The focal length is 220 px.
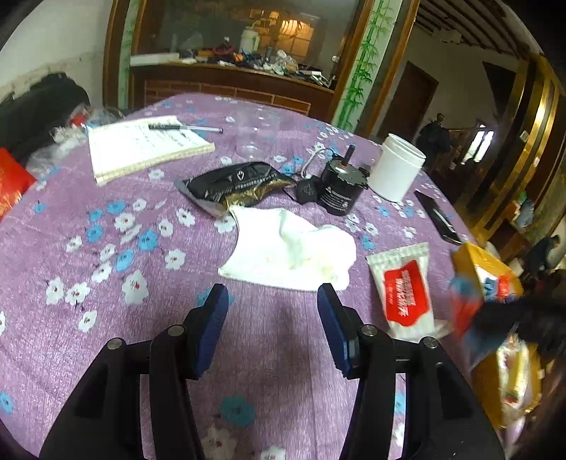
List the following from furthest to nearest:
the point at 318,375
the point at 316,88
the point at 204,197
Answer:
the point at 316,88 → the point at 204,197 → the point at 318,375

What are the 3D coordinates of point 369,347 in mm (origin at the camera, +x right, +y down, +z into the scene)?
(35, 42, 65)

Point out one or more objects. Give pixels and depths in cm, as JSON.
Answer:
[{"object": "white cloth", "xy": [290, 248], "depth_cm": 20.2}]

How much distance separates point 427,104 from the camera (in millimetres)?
3349

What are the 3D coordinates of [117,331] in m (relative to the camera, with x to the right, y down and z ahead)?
(-0.108, 0.070, 0.114)

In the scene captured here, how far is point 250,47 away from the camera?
2.992ft

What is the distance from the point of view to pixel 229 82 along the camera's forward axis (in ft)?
3.002

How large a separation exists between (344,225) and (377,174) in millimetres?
160

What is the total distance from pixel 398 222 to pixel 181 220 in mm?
311

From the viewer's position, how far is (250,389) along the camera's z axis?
116mm

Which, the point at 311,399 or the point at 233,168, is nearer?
the point at 311,399

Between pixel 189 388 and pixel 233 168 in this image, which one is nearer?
pixel 189 388

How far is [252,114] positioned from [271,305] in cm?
25.7

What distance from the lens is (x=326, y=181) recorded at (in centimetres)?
26.0

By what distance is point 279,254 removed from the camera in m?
0.198

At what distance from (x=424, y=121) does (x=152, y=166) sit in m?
5.492

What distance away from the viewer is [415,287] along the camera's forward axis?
162 millimetres

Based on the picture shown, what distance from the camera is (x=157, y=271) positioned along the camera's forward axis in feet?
0.517
